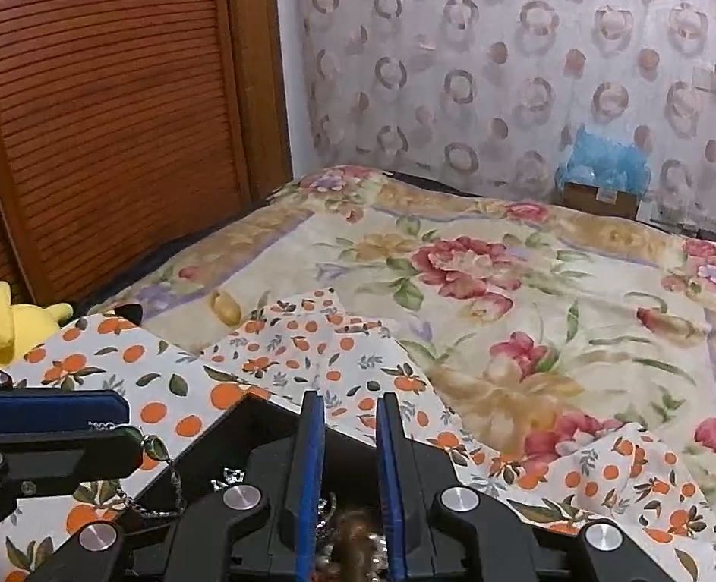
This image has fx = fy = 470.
### So how far away from us is the surface at (x=186, y=287) in this picture, in centimeters? Tell me briefly.
Estimated at 87.7 centimeters.

### what depth is the surface at (x=348, y=548) at
Use centimeters. Tell me briefly.
Approximately 20.3 centimeters.

### Estimate the distance between the camera and the surface at (x=412, y=555). Use centimeters. Tell me briefly.
The camera is 6.9 centimeters from the surface at (x=412, y=555).

### Work out how far the surface at (x=243, y=253) is from the surface at (x=707, y=222). Use centimeters. Tell me briefly.
I get 173.3 centimeters.

### depth of the surface at (x=243, y=253)
Use centimeters. Tell me briefly.
Looks like 101.4 centimeters.

### Find the distance between the surface at (x=427, y=20) and the camera. Use centimeters. Tell me briefly.
About 171.1 centimeters.

### Depth reading at the surface at (x=655, y=60), in centimeters? Tell me briefly.
Maybe 136.3 centimeters.

